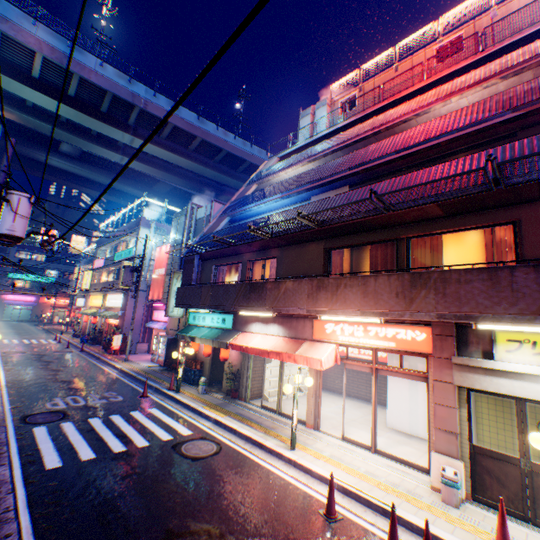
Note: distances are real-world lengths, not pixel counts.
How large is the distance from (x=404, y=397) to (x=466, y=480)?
4.29 metres

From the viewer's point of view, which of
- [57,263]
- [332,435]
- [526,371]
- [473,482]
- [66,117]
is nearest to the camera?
[526,371]

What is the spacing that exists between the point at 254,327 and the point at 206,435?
4750 mm

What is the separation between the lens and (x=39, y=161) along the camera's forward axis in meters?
40.8

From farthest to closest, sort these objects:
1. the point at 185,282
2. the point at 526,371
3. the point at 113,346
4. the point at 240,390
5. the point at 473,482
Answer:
the point at 113,346 → the point at 185,282 → the point at 240,390 → the point at 473,482 → the point at 526,371

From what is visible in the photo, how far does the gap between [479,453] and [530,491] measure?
954 mm

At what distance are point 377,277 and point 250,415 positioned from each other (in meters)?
7.66

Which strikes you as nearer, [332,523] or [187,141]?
[332,523]

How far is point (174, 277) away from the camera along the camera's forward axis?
20405 millimetres

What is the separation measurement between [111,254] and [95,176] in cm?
1971

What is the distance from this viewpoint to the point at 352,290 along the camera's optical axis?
27.7ft

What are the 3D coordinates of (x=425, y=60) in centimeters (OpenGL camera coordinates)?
(886, 1197, -1573)

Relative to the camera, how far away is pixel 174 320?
2229cm

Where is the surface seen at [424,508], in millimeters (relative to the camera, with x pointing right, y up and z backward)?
(3439, -5304, -6131)

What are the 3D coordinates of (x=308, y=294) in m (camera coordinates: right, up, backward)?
(1.35, -0.84, -9.62)

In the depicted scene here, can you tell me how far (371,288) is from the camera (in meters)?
8.05

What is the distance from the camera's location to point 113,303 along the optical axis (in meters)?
28.5

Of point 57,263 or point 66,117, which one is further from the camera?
point 57,263

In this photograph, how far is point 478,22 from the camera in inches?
556

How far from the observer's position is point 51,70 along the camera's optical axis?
83.5 feet

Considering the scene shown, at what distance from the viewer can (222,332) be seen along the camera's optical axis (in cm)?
1406

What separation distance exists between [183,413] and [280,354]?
4.96 meters

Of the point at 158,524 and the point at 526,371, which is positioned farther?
the point at 526,371
